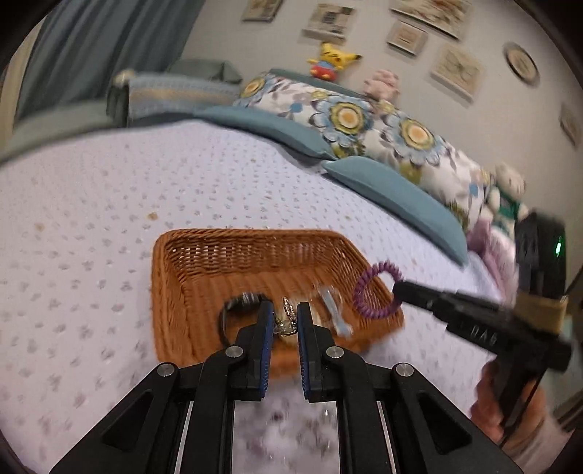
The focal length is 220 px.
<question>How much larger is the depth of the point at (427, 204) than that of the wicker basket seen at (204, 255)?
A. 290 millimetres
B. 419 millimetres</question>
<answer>B.</answer>
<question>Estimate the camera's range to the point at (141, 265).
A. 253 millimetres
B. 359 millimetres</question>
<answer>A.</answer>
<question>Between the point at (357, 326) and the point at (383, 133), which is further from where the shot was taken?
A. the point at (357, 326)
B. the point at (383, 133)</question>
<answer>B.</answer>
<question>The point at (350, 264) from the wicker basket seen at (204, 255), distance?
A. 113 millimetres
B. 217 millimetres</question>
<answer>B.</answer>
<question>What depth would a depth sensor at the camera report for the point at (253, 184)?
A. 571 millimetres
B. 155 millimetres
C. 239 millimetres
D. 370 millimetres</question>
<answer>A.</answer>
